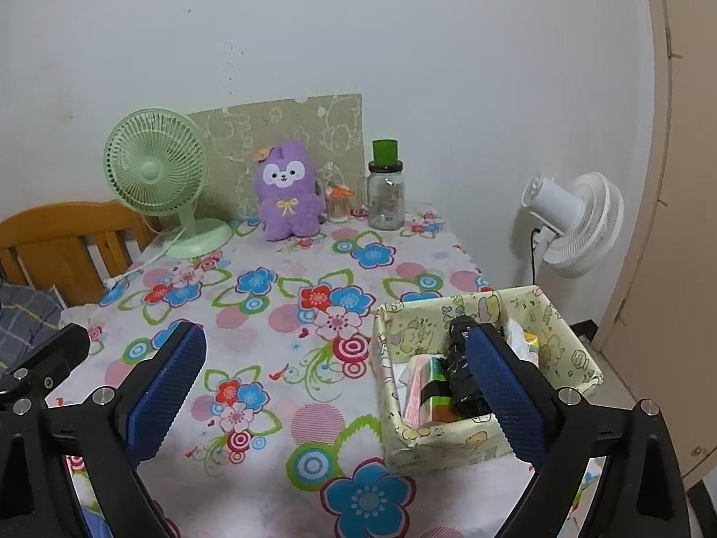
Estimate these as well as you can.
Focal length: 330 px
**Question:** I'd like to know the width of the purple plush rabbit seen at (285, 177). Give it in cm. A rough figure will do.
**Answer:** 13

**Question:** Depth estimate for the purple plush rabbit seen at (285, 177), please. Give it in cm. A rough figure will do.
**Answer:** 70

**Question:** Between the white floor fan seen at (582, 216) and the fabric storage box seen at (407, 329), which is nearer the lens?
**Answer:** fabric storage box

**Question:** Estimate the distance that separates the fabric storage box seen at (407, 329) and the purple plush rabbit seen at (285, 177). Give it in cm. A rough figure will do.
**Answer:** 46

